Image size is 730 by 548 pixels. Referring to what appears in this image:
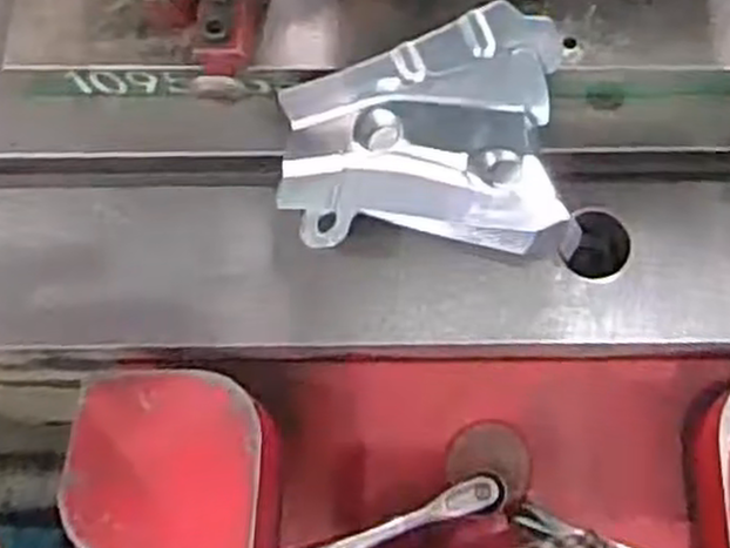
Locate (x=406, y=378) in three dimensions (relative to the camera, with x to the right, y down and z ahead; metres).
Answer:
(0.031, 0.072, 0.641)

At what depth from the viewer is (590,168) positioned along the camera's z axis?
0.628 m

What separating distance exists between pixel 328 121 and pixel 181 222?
125mm

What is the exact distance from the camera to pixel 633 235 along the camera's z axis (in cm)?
61.1

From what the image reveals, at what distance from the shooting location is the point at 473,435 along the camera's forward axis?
60.3 cm

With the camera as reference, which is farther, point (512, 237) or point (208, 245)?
point (208, 245)

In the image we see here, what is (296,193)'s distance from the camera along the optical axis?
618 mm

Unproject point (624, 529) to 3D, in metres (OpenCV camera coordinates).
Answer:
(0.180, 0.175, 0.617)

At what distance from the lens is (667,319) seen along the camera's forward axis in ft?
1.948

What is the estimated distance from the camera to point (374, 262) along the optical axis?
0.621m

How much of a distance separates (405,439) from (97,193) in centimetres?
28.0

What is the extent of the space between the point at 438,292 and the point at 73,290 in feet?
0.832

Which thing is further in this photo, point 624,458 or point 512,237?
point 624,458

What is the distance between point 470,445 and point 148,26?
0.360m

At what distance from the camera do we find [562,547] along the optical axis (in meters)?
0.508

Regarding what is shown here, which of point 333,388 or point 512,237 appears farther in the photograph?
point 333,388

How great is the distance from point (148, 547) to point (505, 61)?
1.211ft

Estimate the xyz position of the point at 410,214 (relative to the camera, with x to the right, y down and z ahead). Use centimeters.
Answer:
(3.0, -3.9, 57.7)

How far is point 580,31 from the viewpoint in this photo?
0.597m

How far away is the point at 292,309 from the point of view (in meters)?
0.621
